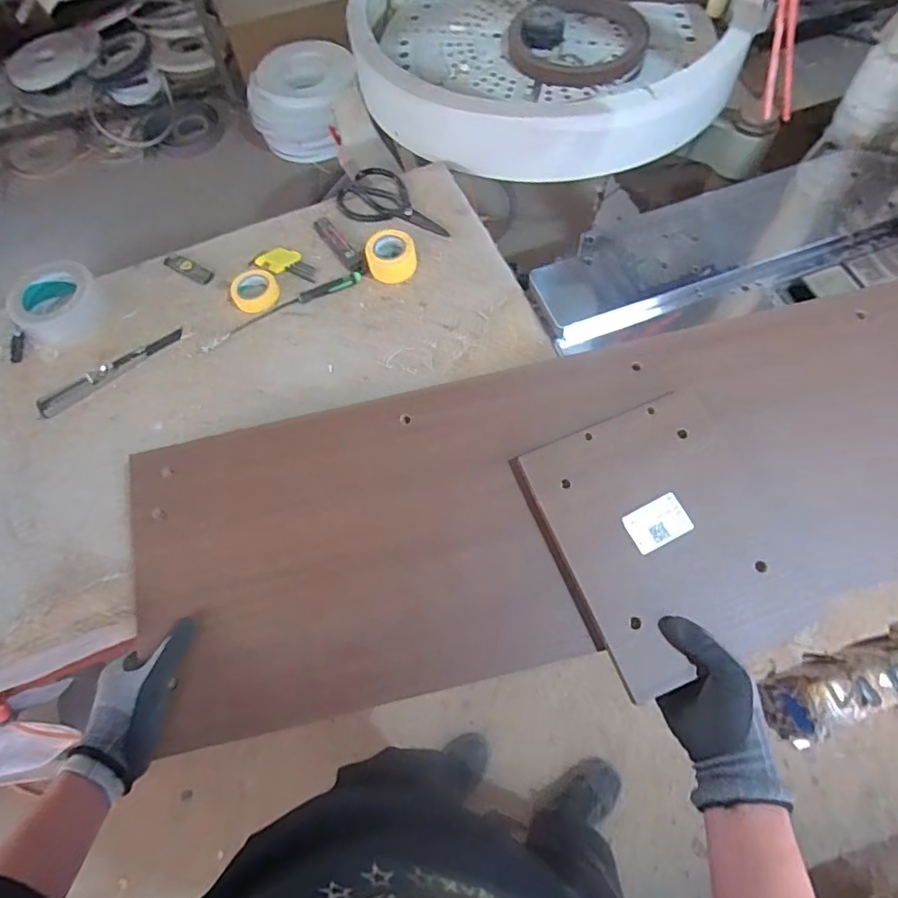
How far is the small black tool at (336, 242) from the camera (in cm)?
78.8
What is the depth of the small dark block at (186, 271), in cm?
78.9
